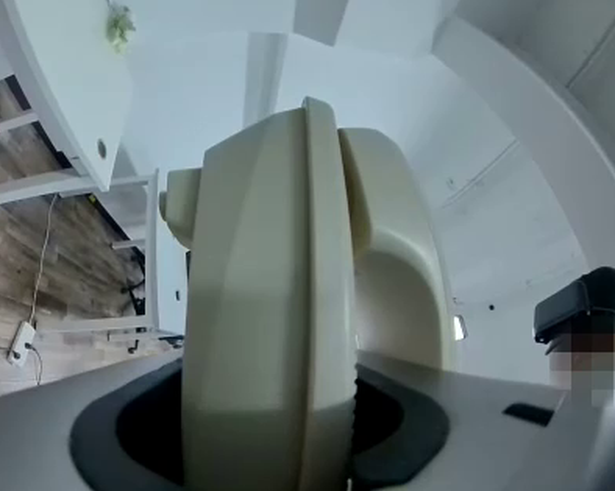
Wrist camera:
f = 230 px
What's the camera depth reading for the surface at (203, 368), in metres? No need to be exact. 0.06
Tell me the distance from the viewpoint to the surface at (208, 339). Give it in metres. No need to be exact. 0.07
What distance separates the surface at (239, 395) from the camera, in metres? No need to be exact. 0.06
